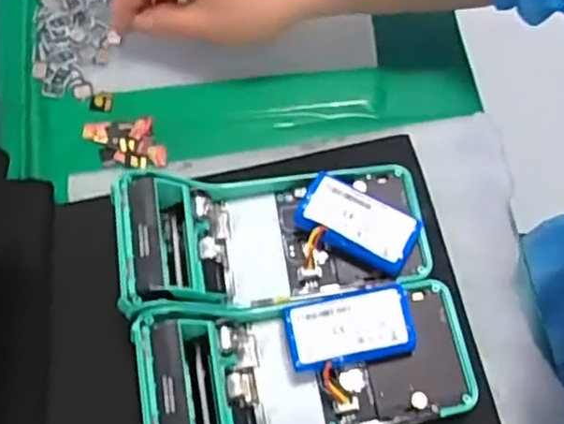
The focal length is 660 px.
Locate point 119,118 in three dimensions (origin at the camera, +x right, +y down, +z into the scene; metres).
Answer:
(-0.109, -0.063, 0.445)

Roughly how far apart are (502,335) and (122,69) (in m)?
0.305

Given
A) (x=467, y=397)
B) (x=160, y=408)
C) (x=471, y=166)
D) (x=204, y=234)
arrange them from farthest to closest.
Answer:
(x=471, y=166), (x=204, y=234), (x=467, y=397), (x=160, y=408)

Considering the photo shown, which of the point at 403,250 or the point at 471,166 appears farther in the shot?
the point at 471,166

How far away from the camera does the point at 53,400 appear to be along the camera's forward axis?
0.372m

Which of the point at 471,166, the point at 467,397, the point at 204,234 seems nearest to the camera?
the point at 467,397

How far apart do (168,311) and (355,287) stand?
0.104 meters

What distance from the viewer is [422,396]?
34.4 centimetres

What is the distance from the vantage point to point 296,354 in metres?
0.341

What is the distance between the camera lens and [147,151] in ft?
1.420

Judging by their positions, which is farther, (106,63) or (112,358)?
(106,63)

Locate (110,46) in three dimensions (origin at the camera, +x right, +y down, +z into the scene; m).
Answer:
(-0.119, -0.116, 0.464)

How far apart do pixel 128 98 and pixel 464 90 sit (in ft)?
0.753

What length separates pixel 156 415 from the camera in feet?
0.987

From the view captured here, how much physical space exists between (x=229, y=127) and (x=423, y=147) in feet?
0.422

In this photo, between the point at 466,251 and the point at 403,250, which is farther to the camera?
the point at 466,251

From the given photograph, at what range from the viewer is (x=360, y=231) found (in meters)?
0.358

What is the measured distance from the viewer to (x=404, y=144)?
41.8 centimetres

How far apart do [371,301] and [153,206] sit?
0.124m

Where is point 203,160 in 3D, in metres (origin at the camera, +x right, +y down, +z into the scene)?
(-0.051, -0.034, 0.433)

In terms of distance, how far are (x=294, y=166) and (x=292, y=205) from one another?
1.44 inches

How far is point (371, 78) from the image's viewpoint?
454 millimetres

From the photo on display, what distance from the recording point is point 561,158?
0.565 m
